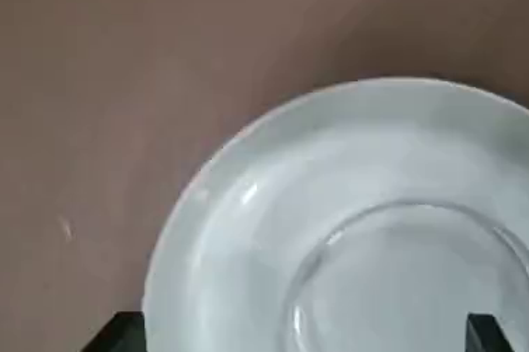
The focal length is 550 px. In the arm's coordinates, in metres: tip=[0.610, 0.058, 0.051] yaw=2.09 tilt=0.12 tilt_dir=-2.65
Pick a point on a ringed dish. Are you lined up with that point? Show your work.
Ringed dish: pixel (403, 276)
Spot straight below the gripper: (317, 280)
Offset right in the picture ≈ 0.032 m
Offset up in the picture ≈ 0.001 m
Picture right, in the arm's axes = (cos(yaw), sin(yaw)) = (cos(2.09), sin(2.09)) = (-0.496, 0.868)
Picture up, in the arm's axes = (-sin(yaw), cos(yaw)) = (-0.868, -0.496)
Move = offset right × picture right + offset up × picture up = 0.032 × (-0.496, 0.868) + 0.001 × (-0.868, -0.496) = (-0.017, 0.027) m
Goal = tip + move = (0.610, 0.058) + (-0.017, 0.027) = (0.593, 0.085) m
Distance to move = √((-0.017)² + 0.027²) = 0.032 m
Lined up (within 0.02 m)? 0.032 ≥ 0.02, so no
